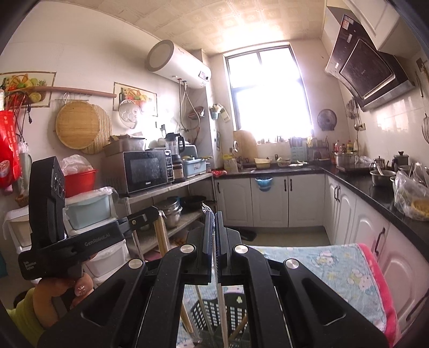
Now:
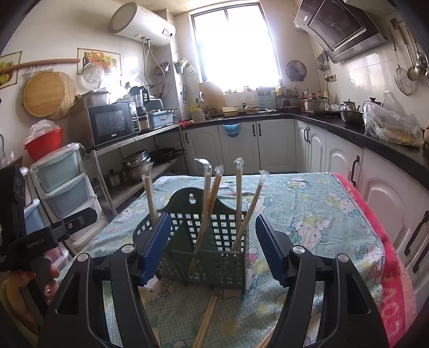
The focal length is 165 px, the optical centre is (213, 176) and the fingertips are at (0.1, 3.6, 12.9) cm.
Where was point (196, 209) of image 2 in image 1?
[240, 306]
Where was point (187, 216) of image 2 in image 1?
[231, 308]
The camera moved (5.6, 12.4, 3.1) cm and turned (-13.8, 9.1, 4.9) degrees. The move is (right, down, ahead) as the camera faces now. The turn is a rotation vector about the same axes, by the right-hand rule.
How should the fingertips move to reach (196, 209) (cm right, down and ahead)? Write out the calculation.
Same point in image 1: (240, 306)
Lens distortion: too large to triangulate
Depth ≈ 26.2 cm
Right of the camera ≈ -2.7 cm
Down from the camera ≈ 5.4 cm
From the fingertips = (right, down, depth) - fingertips = (-2.7, 5.4, 26.2) - (0.1, 3.6, 12.9) = (-2.8, 1.8, 13.3) cm
Would closing now pinch that exact spot? no
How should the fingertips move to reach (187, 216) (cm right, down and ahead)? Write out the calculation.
Same point in image 1: (231, 308)
Lens distortion: too large to triangulate
Depth ≈ 27.5 cm
Right of the camera ≈ -4.5 cm
Down from the camera ≈ 6.9 cm
From the fingertips = (right, down, depth) - fingertips = (-4.5, 6.9, 27.5) - (0.1, 3.6, 12.9) = (-4.6, 3.3, 14.6) cm
Would closing now pinch that exact spot? no
